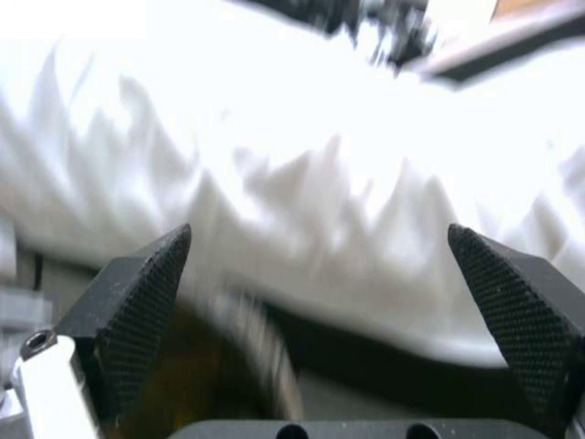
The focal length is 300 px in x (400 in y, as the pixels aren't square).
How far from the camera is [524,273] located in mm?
84

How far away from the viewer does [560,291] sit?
78 millimetres

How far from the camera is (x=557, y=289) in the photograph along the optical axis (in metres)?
0.08

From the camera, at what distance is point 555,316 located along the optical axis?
72mm

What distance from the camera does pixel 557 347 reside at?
71mm

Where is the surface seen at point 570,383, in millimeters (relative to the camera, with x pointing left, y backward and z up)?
(-66, -71, -30)

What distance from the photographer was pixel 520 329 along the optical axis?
8.3 centimetres

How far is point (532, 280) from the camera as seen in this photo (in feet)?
0.27

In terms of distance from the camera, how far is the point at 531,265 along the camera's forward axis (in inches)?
3.41

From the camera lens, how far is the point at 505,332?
0.09 meters
